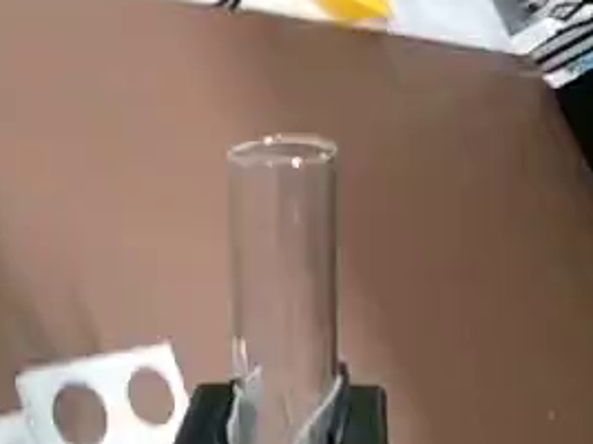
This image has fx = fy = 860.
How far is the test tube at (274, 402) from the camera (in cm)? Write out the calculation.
True size ~ 1.6 cm
Edges: (237, 403), (332, 402)
Apparent size = sqrt((332 - 237)**2 + (403 - 402)**2) = 95 px
Distance from the camera = focal length * true size / apparent size = 860 * 1.6 / 95 = 14.5 cm
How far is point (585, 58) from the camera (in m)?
1.316
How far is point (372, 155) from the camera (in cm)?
76.8
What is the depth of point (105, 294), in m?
0.453
